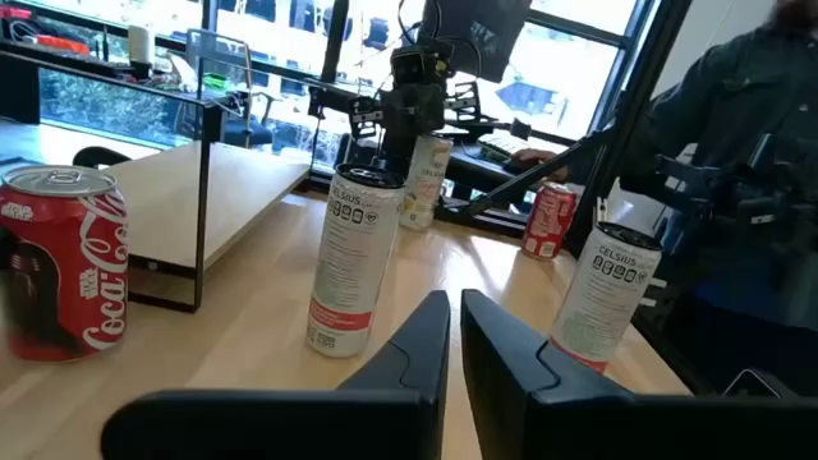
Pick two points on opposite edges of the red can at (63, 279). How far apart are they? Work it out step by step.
True span ≈ 12.7 cm
Opposite edges: (63, 166), (63, 360)
Apparent span = 360 − 166 = 194 px
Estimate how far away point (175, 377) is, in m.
0.29
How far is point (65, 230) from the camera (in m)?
0.24
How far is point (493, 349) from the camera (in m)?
0.07
